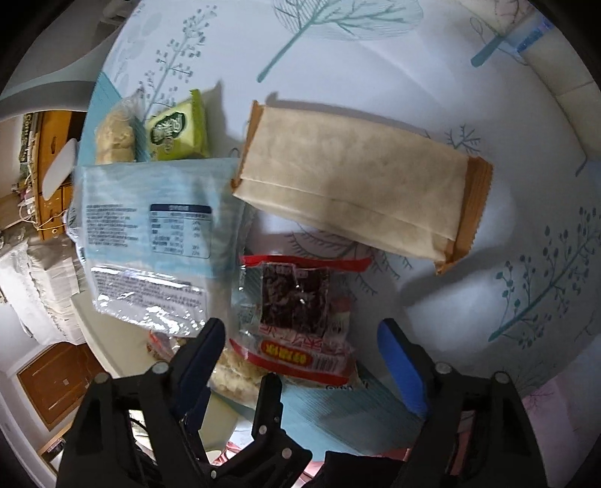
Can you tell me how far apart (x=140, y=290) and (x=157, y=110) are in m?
0.159

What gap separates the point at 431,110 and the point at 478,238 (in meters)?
0.076

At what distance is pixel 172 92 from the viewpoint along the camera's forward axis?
135 mm

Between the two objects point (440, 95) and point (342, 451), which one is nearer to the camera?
point (440, 95)

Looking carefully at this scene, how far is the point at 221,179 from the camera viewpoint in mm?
122

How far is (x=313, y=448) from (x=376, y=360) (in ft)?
0.745

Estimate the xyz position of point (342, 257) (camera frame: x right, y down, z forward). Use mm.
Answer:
(25, -1, 139)

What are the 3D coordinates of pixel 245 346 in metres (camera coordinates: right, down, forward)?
(-0.040, 0.063, 0.152)

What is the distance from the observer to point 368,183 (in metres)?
0.105

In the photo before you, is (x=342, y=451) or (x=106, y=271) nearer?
(x=106, y=271)

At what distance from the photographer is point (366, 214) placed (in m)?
0.108

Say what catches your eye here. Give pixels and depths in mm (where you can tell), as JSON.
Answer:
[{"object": "bench", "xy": [432, 68]}, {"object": "red-edged dark snack packet", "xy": [297, 300], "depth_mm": 136}]

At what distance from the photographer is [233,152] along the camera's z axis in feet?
0.451

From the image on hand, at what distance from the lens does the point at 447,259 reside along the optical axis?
100 mm

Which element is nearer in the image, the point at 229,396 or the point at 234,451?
the point at 229,396

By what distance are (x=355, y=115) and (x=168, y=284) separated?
0.154 meters

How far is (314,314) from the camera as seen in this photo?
13.5 centimetres

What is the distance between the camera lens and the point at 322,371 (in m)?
0.140
